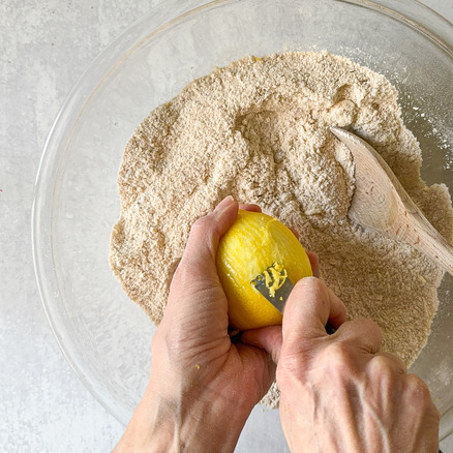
<question>width check, the lemon vs 12 centimetres: is it wider</question>
<answer>no</answer>
